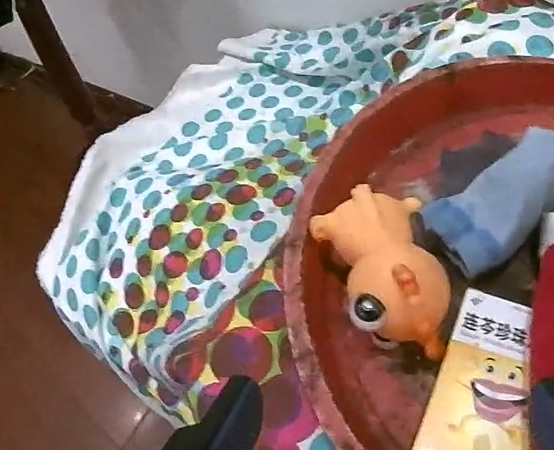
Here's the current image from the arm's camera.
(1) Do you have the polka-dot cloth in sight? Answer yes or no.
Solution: yes
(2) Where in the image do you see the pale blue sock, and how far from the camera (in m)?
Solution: 497,210, 0.21 m
